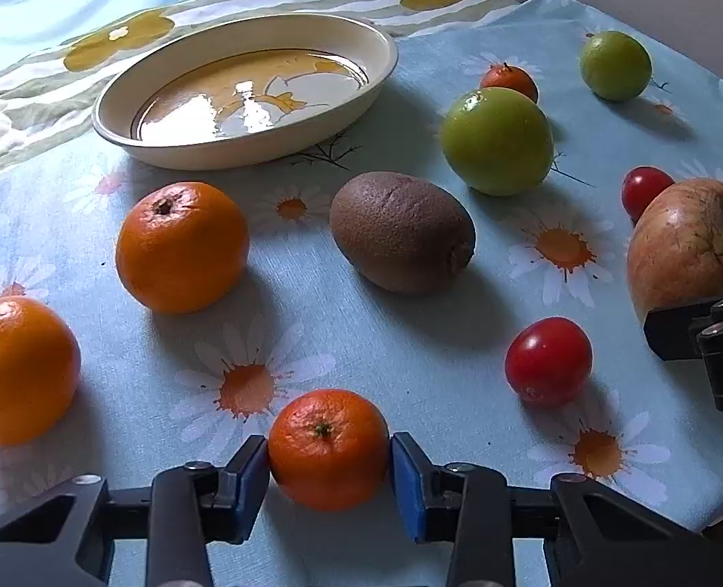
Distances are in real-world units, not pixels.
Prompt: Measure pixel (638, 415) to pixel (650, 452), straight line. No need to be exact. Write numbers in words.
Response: Sixteen millimetres.

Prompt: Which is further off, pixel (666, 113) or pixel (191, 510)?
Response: Pixel (666, 113).

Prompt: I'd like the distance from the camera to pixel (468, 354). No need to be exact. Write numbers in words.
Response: One hundred ninety millimetres.

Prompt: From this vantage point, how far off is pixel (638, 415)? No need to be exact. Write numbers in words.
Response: One hundred sixty-seven millimetres.

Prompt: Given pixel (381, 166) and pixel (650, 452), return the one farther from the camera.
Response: Pixel (381, 166).

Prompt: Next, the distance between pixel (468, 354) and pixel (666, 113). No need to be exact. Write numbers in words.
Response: Two hundred seventy-four millimetres.

